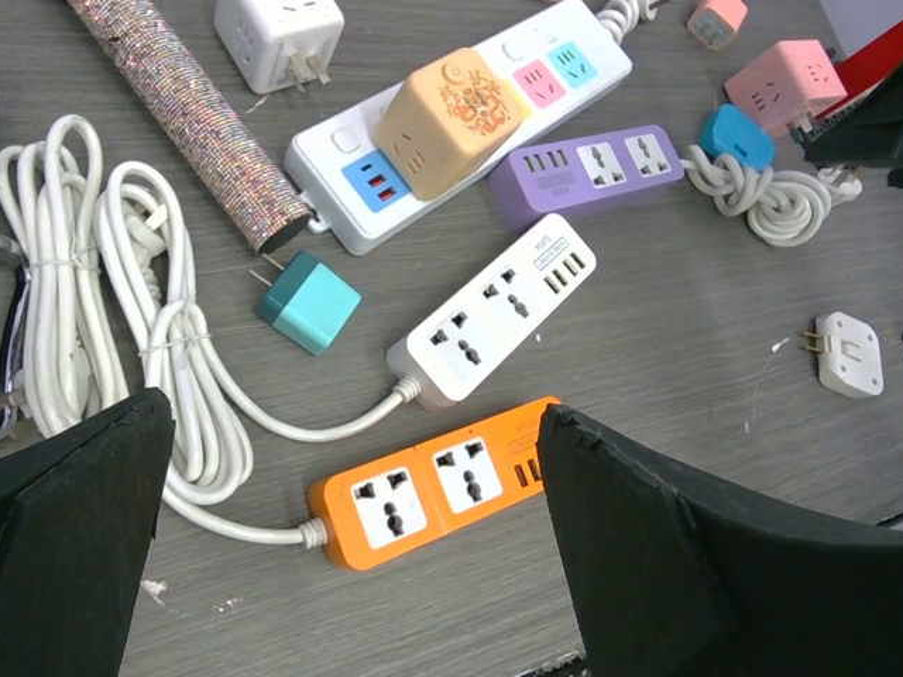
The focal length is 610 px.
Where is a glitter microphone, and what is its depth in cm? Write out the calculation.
Pixel: (254, 191)
Edges: (165, 129), (217, 90)
Apparent size = √((217 - 165)² + (129 - 90)²) = 65 px
Actual size ≈ 3.6 cm
Depth = focal length · actual size / apparent size = 610 · 3.6 / 65 = 33.8 cm
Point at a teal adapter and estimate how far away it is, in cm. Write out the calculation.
Pixel: (308, 303)
Edges: (277, 329), (324, 265)
Apparent size = √((324 - 277)² + (329 - 265)²) = 79 px
Actual size ≈ 4.4 cm
Depth = focal length · actual size / apparent size = 610 · 4.4 / 79 = 34.0 cm
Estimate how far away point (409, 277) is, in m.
0.392
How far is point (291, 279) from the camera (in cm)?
33.5
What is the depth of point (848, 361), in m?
0.490
